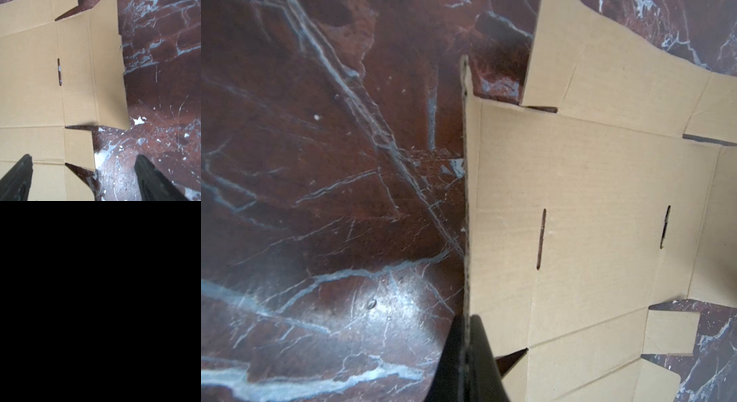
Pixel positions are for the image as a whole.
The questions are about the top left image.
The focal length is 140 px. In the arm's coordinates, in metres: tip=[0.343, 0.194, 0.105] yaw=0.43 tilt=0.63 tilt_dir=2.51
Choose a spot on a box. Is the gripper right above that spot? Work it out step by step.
Box: pixel (28, 78)
Spot straight below the gripper: (104, 128)
Gap right in the image ≈ -0.124 m
Gap up in the image ≈ 0.068 m
Image right, in the arm's axes = (cos(yaw), sin(yaw)) = (cos(0.43), sin(0.43)) = (0.909, 0.417)
Image up, in the arm's axes = (-sin(yaw), cos(yaw)) = (-0.417, 0.909)
Move = gap right · image right + gap up · image up = -0.124 · (0.909, 0.417) + 0.068 · (-0.417, 0.909) = (-0.141, 0.010) m
New position = tip + move = (0.343, 0.194) + (-0.141, 0.010) = (0.202, 0.204) m
Distance to move = √((-0.141)² + 0.010²) = 0.141 m
Lined up (within 0.02 m)? 0.141 ≥ 0.02, so no
